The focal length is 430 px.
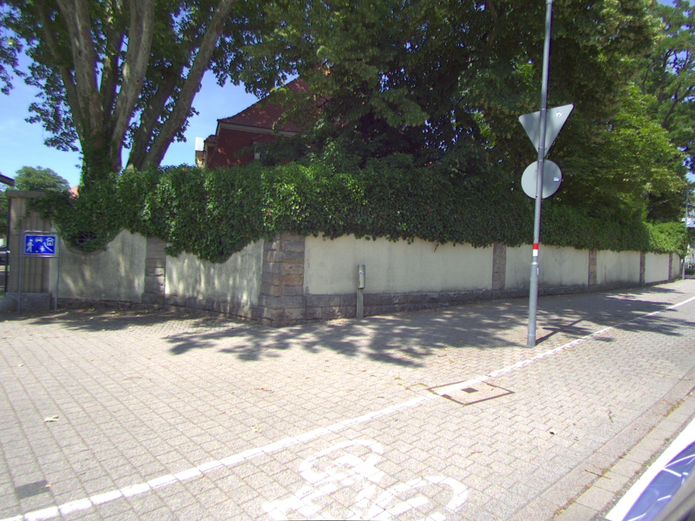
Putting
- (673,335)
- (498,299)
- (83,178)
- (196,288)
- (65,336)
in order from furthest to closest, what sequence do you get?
1. (83,178)
2. (498,299)
3. (196,288)
4. (673,335)
5. (65,336)

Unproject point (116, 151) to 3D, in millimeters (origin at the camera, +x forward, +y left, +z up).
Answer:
(12799, 7042, 3188)

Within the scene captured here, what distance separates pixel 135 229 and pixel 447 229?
300 inches

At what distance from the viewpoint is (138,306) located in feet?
34.5

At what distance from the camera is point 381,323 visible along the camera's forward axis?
27.5 feet

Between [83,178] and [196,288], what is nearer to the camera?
[196,288]

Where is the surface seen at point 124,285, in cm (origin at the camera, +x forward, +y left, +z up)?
(1061, 559, -59)

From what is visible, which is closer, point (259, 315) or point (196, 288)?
point (259, 315)

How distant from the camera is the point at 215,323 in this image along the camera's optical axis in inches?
330

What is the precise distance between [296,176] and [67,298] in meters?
7.01

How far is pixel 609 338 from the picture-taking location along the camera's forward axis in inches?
287

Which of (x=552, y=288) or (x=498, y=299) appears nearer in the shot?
(x=498, y=299)

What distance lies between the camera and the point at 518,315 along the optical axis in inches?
369

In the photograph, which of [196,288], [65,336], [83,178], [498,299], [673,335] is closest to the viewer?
[65,336]

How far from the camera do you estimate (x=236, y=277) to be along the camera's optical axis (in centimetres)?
929

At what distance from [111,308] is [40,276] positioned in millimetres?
1922

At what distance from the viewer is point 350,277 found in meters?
9.09

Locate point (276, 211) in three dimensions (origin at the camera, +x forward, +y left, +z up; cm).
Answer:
(788, 130, 87)

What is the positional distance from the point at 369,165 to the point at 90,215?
23.3 feet

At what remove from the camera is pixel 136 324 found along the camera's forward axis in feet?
26.9

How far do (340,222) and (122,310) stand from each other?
591 centimetres

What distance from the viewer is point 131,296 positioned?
10.6 m

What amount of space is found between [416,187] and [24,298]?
9838 mm
